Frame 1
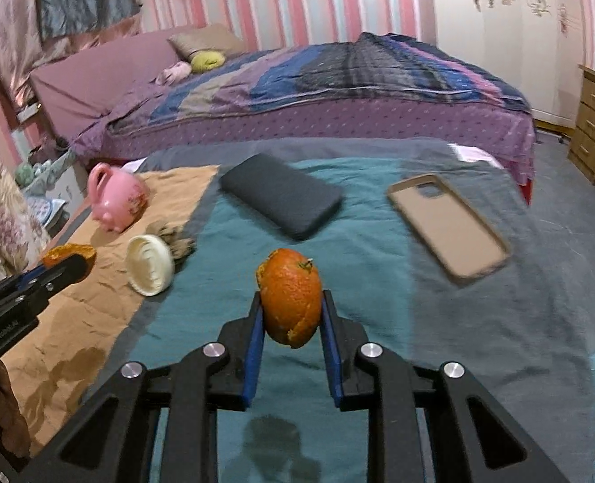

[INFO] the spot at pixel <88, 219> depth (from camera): 36.2 centimetres
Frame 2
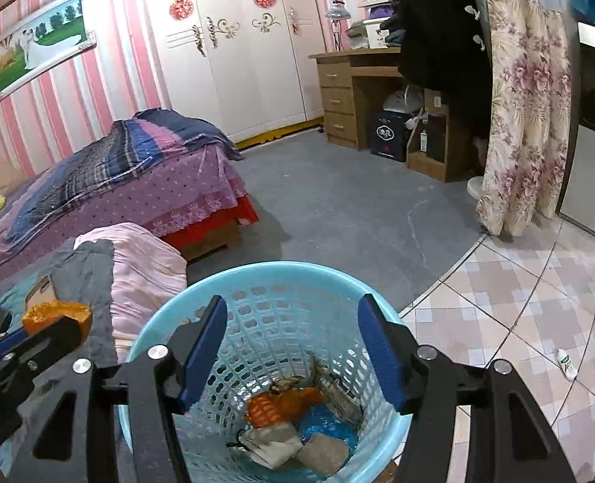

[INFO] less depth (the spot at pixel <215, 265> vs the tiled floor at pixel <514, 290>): the tiled floor at pixel <514, 290>
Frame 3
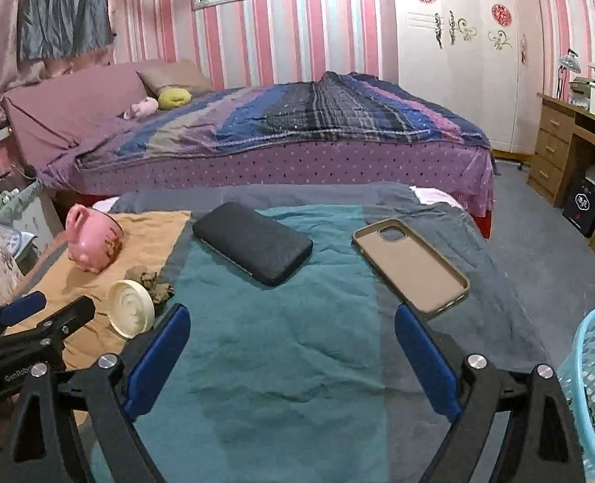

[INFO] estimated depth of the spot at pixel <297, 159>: 83.4 centimetres
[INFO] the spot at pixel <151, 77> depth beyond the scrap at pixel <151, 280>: 161.5 centimetres
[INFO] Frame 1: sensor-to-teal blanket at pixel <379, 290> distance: 21.4 centimetres
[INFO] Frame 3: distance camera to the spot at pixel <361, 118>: 84.2 centimetres
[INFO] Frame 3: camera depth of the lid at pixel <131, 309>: 24.0 centimetres
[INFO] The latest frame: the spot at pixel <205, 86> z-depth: 225.4 centimetres
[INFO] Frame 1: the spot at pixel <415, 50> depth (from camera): 129.8 centimetres
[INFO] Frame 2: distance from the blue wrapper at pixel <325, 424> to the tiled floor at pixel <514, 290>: 79.7 centimetres
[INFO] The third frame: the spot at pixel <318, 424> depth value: 16.9 centimetres
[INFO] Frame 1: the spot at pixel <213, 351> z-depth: 7.6 centimetres
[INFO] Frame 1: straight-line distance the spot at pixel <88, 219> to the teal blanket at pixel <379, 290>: 44.5 centimetres
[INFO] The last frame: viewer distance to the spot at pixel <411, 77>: 172.9 centimetres
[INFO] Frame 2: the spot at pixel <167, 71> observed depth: 167.4 centimetres
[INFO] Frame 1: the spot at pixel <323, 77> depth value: 78.7 centimetres
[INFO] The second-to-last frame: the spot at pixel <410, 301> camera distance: 79.7 centimetres
